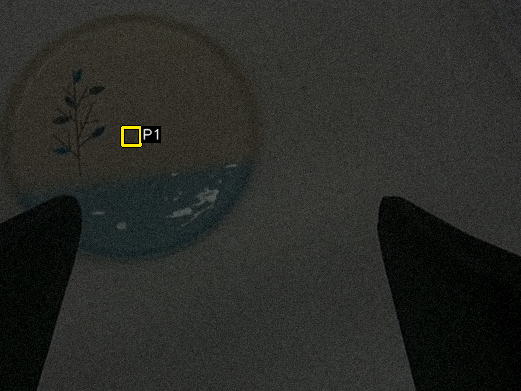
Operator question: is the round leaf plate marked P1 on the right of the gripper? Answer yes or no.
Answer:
no
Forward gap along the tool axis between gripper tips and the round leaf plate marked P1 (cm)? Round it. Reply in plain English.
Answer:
To be level with the round leaf plate marked P1, the gripper must still advance 19 cm.
